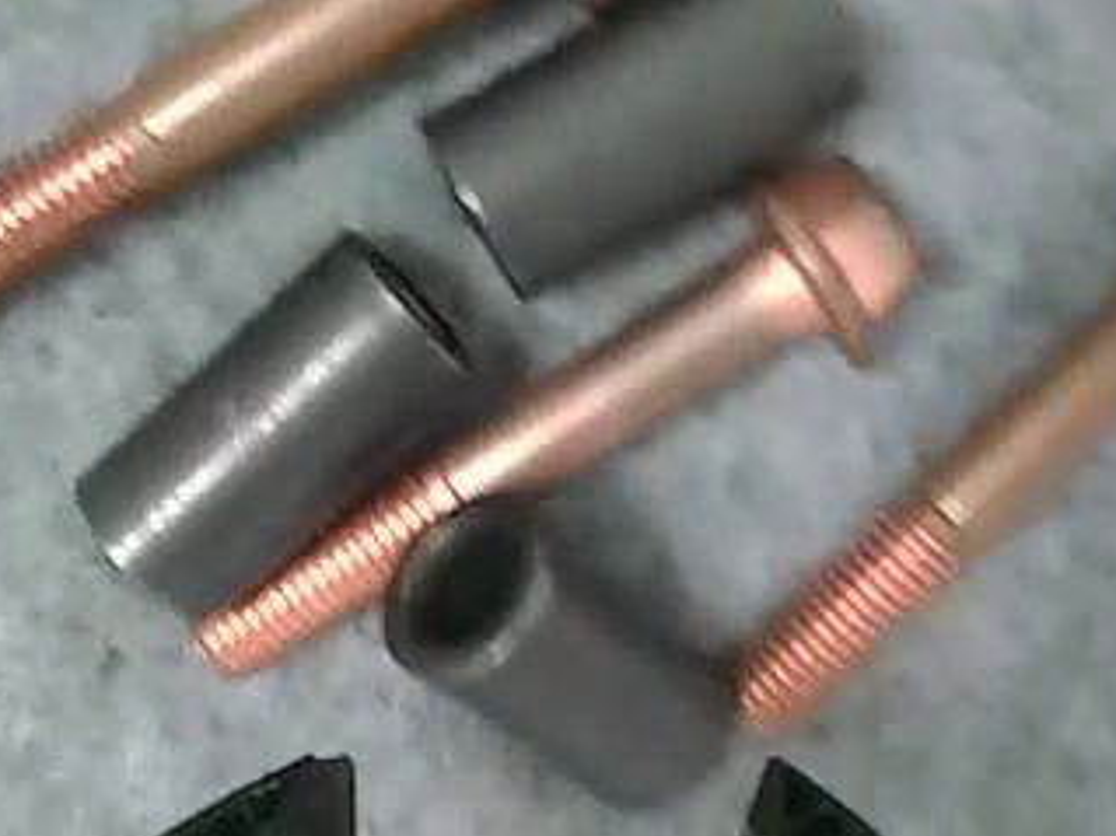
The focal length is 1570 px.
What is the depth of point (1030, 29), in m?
0.148
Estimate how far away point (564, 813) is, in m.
0.172
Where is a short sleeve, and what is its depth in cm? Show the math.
Position in the image: (516, 652)
Endpoints: (504, 734), (622, 586)
Apparent size = √((622 − 504)² + (734 − 586)²) = 189 px
Physical size ≈ 1.8 cm
Distance = focal length × physical size ÷ apparent size = 1570 × 1.8 ÷ 189 = 15.0 cm
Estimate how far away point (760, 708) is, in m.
0.164
